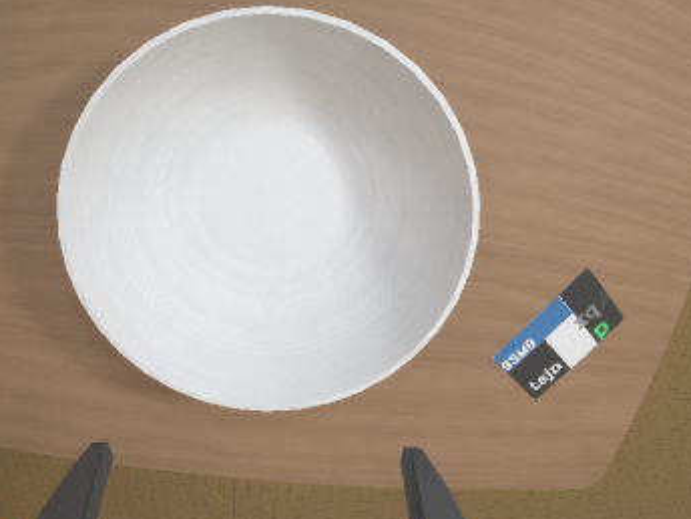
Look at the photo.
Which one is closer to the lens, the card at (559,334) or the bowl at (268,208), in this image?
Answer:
bowl
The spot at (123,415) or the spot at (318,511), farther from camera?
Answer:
spot at (318,511)
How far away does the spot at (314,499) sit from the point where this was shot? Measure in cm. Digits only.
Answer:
36.6
